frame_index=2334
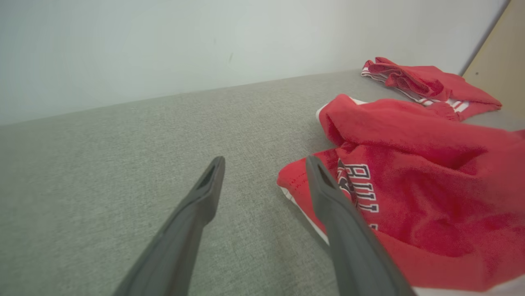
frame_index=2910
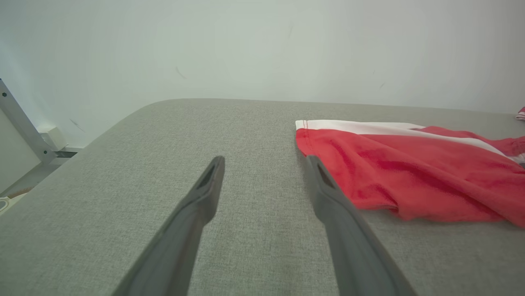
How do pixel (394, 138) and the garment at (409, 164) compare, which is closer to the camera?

The garment at (409, 164).

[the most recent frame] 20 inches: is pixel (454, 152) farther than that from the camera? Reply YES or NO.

NO.

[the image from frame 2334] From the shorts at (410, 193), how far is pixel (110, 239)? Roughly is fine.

Approximately 8 inches.

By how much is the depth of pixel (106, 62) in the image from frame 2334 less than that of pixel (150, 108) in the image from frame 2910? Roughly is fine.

3 inches.

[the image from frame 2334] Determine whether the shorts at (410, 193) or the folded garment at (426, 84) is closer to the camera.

The shorts.

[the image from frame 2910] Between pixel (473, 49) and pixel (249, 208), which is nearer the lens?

Pixel (249, 208).

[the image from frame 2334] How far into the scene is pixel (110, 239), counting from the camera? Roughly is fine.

Approximately 5 inches.

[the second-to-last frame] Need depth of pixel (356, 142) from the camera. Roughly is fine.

Approximately 6 inches.

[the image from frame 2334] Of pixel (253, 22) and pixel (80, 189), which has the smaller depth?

Pixel (80, 189).

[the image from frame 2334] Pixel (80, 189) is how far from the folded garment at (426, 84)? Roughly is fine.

Approximately 18 inches.

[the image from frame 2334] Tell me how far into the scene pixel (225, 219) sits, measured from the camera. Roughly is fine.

Approximately 6 inches.

